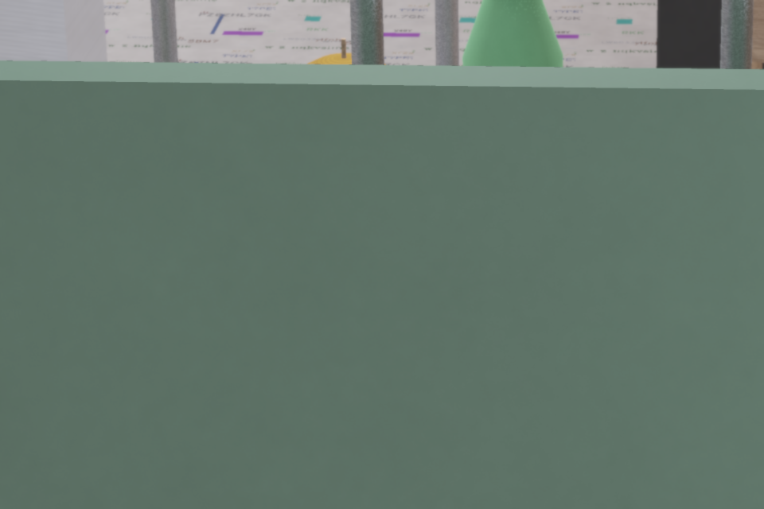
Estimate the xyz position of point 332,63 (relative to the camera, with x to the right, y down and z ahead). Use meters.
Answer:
(-0.025, -0.098, 1.408)

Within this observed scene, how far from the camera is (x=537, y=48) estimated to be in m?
1.262

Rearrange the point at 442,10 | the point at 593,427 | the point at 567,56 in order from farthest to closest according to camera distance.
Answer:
the point at 567,56 → the point at 442,10 → the point at 593,427

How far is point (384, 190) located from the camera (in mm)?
873

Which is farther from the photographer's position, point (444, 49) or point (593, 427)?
point (444, 49)

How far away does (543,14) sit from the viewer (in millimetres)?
1266

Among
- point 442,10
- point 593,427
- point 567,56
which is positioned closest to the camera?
point 593,427

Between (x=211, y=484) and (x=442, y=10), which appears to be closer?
(x=211, y=484)

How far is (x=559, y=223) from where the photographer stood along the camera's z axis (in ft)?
2.856

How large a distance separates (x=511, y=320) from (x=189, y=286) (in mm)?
105

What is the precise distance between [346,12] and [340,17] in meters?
0.035

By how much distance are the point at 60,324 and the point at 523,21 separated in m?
0.415

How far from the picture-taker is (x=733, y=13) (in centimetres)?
113.7

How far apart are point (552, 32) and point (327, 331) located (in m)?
0.411

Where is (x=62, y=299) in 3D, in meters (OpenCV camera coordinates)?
(-0.104, 0.015, 0.900)

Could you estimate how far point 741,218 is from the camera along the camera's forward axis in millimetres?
863

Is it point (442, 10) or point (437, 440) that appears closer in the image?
point (437, 440)

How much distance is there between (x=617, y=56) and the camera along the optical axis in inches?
184.88

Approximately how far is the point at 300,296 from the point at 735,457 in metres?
0.150

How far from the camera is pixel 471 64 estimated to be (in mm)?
1270

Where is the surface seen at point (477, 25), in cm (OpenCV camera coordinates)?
(4.4, -10.6, 127.0)

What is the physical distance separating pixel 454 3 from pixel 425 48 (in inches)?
127.80

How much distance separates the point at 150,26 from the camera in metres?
4.916
